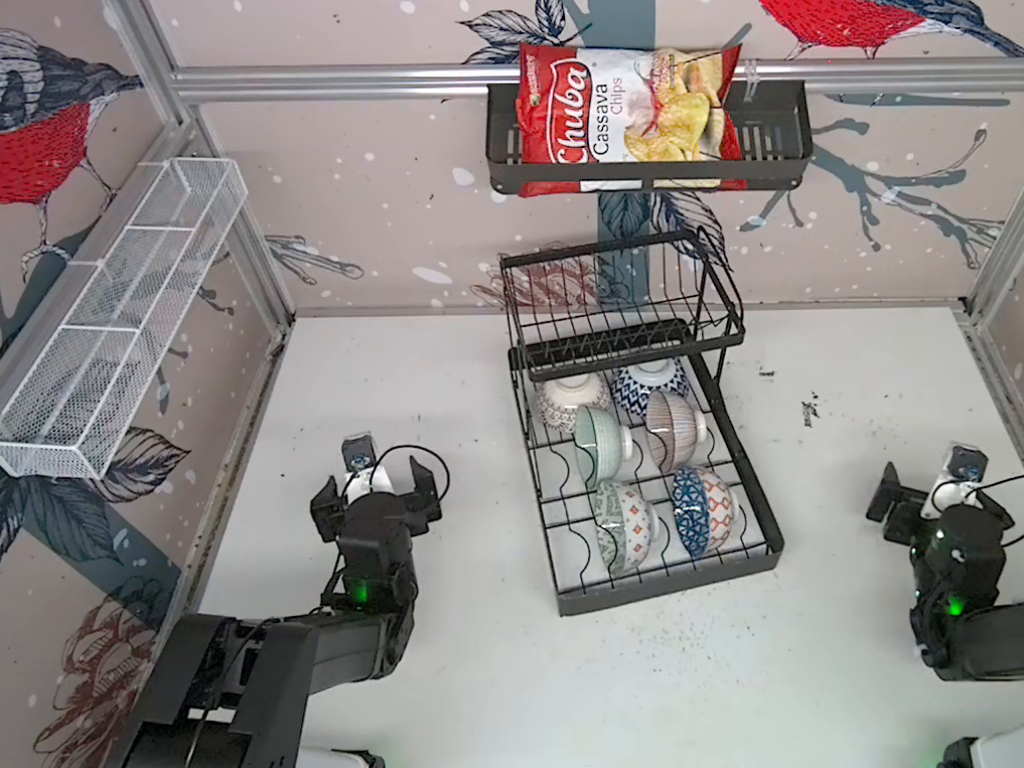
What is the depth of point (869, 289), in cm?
125.7
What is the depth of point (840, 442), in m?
1.072
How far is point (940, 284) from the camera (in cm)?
124.5
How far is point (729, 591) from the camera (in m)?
0.919
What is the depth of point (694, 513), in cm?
96.9
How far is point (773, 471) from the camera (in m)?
1.048
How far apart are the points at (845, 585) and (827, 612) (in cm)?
4.0
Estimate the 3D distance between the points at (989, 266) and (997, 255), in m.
0.025
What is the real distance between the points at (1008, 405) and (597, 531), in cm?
69.4
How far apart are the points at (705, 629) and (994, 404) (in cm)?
58.9
